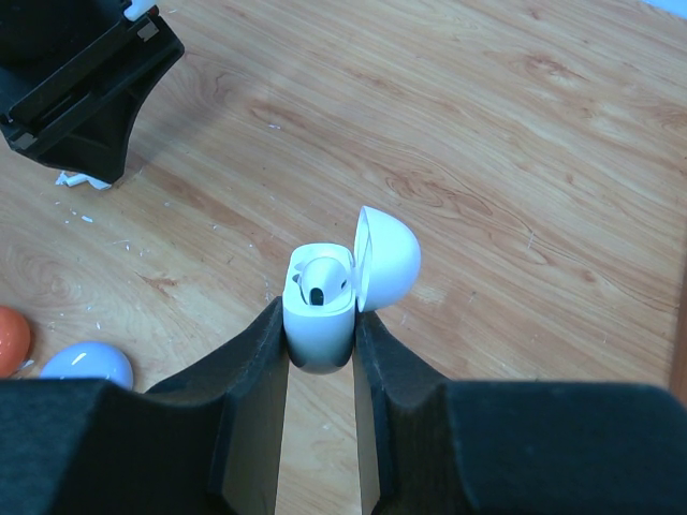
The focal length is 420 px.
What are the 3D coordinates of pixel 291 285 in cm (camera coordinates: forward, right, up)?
(11.9, -1.4, -0.9)

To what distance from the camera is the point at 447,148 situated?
0.334 metres

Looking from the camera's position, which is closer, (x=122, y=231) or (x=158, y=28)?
(x=158, y=28)

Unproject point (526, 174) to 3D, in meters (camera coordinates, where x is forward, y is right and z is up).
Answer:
(0.328, 0.147, 0.064)

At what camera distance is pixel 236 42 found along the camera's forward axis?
368 millimetres

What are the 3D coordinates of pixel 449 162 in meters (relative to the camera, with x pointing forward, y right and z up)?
(0.328, 0.086, 0.072)

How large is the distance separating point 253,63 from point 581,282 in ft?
1.028

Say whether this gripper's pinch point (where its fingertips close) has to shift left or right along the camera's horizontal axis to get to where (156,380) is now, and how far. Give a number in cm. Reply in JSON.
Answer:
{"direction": "left", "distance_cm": 10.3}

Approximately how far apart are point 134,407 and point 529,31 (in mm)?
473

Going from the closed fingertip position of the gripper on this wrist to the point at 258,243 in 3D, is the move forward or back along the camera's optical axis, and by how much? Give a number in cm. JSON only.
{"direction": "forward", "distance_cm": 14.0}

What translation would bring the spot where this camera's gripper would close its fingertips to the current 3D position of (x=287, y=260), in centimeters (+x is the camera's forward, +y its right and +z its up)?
(13.6, -3.0, 1.6)

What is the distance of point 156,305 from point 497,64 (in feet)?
1.150

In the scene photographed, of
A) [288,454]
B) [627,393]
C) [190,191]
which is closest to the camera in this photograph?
[627,393]

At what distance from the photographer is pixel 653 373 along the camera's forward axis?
269mm

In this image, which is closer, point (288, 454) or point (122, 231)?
point (288, 454)

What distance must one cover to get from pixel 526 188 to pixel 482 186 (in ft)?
0.116

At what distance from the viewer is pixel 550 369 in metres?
0.266

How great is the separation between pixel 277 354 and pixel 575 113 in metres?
0.366

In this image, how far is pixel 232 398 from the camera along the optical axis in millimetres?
66

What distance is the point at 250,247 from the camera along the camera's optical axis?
0.287 metres

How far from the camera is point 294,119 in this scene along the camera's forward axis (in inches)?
13.22

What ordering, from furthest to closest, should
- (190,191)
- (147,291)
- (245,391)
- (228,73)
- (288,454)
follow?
(228,73)
(190,191)
(147,291)
(288,454)
(245,391)

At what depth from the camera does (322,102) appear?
0.345m

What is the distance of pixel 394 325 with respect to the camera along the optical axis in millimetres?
271

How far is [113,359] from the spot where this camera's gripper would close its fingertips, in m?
0.154

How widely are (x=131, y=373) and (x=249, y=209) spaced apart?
0.426 ft

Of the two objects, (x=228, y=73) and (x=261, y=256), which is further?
(x=228, y=73)
